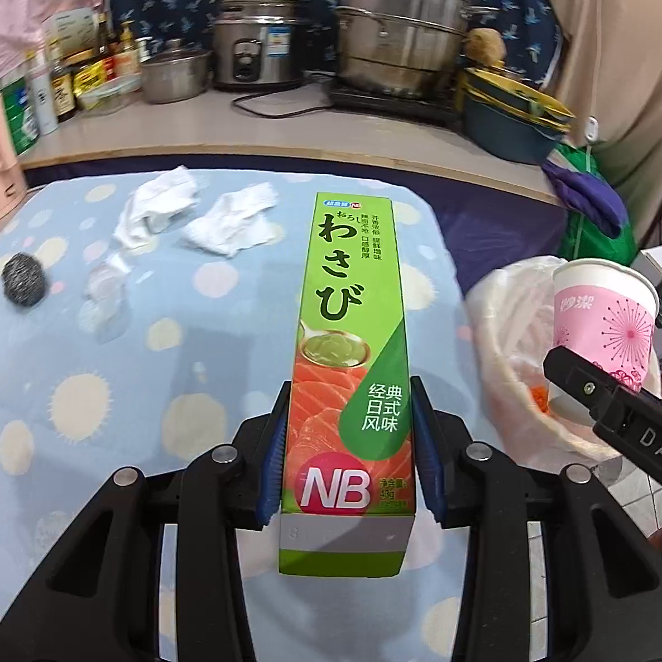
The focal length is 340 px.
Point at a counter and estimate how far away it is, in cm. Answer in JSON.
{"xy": [293, 132], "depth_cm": 51.7}
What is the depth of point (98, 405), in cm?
21.0
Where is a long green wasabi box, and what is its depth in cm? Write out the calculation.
Position in the image: (352, 327)
Edge pixels: (292, 383), (408, 385)
Size in pixels = √((408 - 292)² + (385 - 383)²) = 116 px
True size ≈ 3.7 cm
Distance = focal length · true size / size in pixels = 340 · 3.7 / 116 = 10.8 cm
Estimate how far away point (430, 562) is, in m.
0.178
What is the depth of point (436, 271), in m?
0.377
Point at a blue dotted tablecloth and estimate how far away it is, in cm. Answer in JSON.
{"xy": [70, 394], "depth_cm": 20.7}
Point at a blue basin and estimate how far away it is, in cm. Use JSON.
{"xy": [508, 121], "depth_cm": 51.1}
